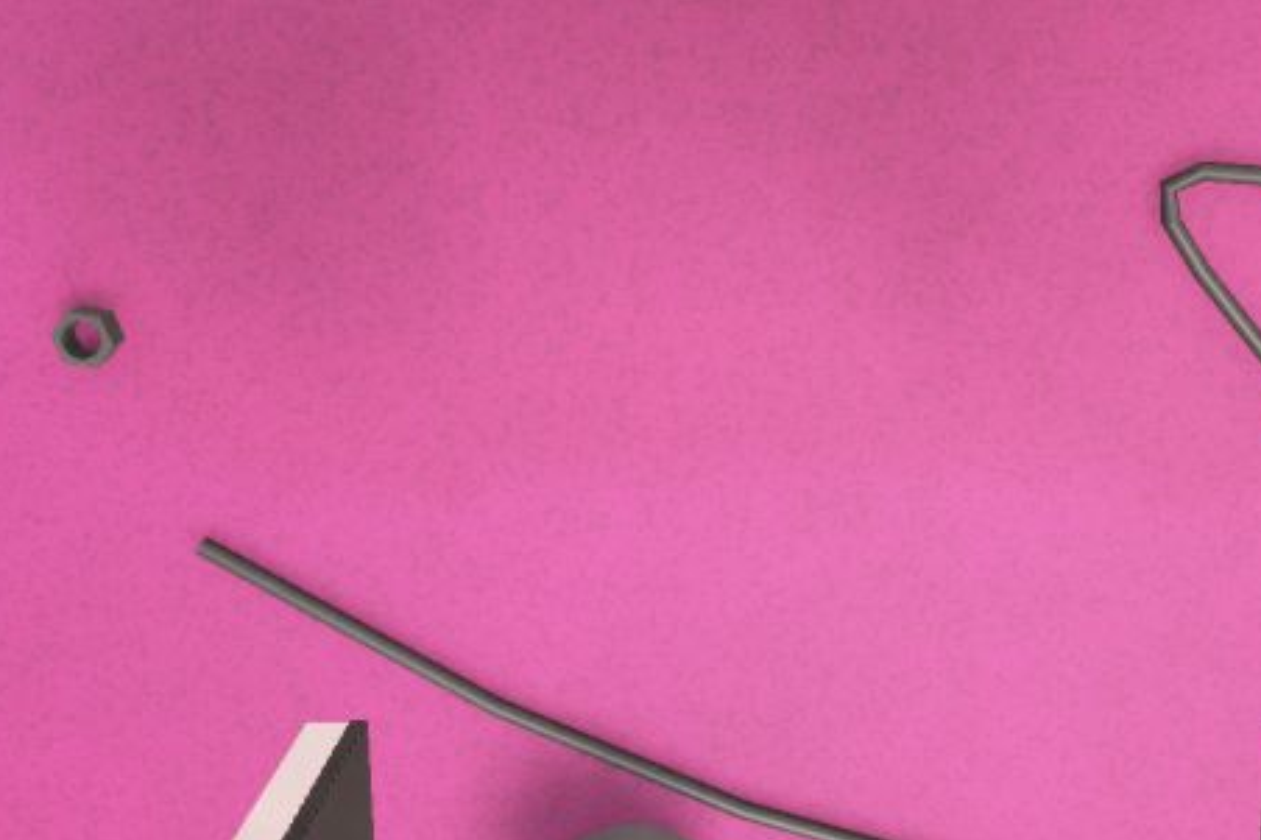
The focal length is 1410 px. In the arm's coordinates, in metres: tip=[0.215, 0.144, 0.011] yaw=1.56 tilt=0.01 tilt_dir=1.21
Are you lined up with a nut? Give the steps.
Nut: pixel (71, 344)
Going straight down, the gripper lands at: (806, 496)
Error right in the image ≈ -0.131 m
Error up in the image ≈ 0.029 m
Image right, in the arm's axes = (cos(yaw), sin(yaw)) = (cos(1.56), sin(1.56)) = (0.011, 1.000)
Image up, in the arm's axes = (-sin(yaw), cos(yaw)) = (-1.000, 0.011)
Move = error right * image right + error up * image up = -0.131 * (0.011, 1.000) + 0.029 * (-1.000, 0.011) = (-0.030, -0.131) m
Goal = tip + move = (0.215, 0.144) + (-0.030, -0.131) = (0.185, 0.013) m
Distance to move = sqrt((-0.030)^2 + (-0.131)^2) = 0.134 m
Lined up (within 0.02 m)? 0.134 >= 0.02, so no
